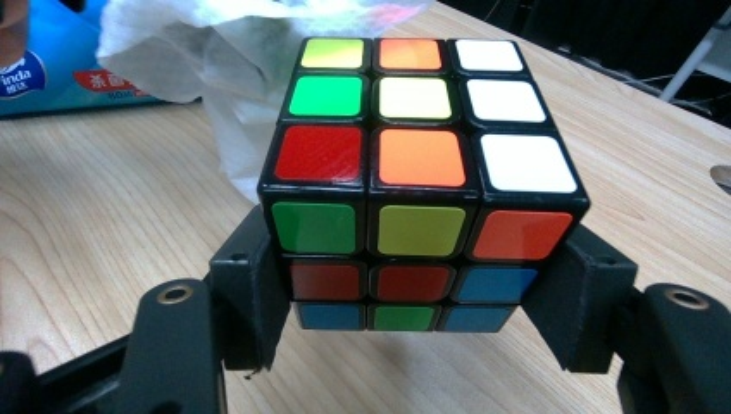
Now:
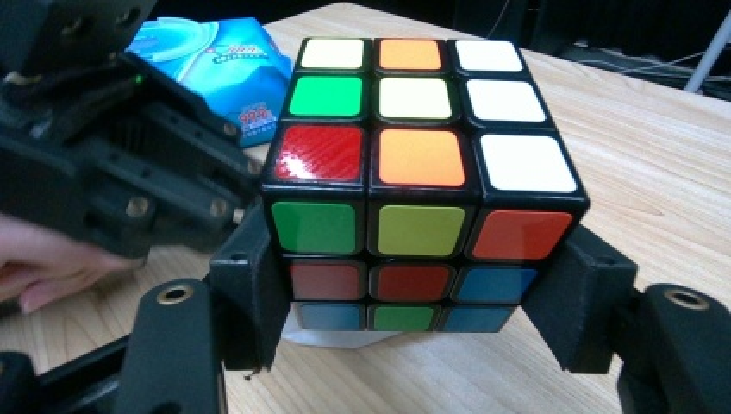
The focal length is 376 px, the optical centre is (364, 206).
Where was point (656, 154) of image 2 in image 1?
[641, 160]
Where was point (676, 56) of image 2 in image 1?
[649, 74]
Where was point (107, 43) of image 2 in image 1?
out of view
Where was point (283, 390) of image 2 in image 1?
hidden
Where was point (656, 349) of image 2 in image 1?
on the gripper
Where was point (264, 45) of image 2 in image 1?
out of view
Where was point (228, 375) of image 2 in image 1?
hidden
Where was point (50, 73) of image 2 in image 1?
out of view
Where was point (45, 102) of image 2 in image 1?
out of view
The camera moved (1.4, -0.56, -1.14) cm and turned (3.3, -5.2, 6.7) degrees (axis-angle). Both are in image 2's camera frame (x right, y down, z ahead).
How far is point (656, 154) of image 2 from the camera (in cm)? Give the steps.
Match in image 1: (641, 160)
Lens distortion: small
With the camera's turn undone = (641, 160) rotated by (-3.3, 5.2, -6.7) degrees = (688, 143)
Parallax in x = 688 - 656 = 32 px
Pixels from centre = 688 - 364 = 324 px
Depth = (focal length · move right - pixels from centre · move ahead) / parallax = (376 · 1.4 - 324 · (-1.14)) / 32 = (526.4 - (-369.36)) / 32 = 895.76 / 32 = 28.0 cm
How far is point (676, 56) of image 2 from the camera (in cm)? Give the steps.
Match in image 1: (649, 74)
Lens distortion: small
With the camera's turn undone = (649, 74) rotated by (-3.3, 5.2, -6.7) degrees = (682, 53)
Parallax in x = 682 - 676 = 6 px, too small to triangulate
Estimated depth ≈ 163.1 cm
